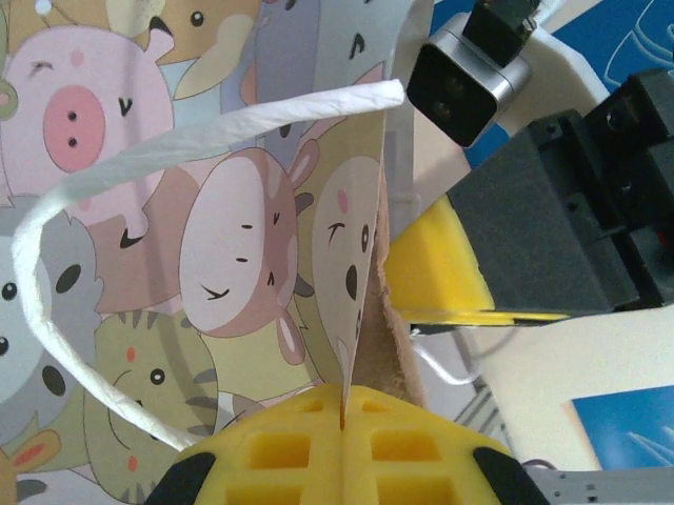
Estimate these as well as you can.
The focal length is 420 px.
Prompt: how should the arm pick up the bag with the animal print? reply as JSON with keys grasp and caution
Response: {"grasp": "close the fingers on the twisted handle or the top edge", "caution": "grip gently and lift slowly so the paper doesn't tear"}

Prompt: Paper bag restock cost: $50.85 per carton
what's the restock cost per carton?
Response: The restock cost is $50.85 per carton.

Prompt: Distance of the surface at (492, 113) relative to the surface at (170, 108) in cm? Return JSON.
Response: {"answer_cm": 12.4}

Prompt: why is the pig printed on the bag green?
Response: The pig on the bag is pink, not green.

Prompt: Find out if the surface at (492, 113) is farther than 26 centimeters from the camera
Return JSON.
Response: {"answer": false}

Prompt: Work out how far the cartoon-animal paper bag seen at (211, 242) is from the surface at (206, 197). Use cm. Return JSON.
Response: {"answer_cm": 1.5}

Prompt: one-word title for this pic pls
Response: Gripping

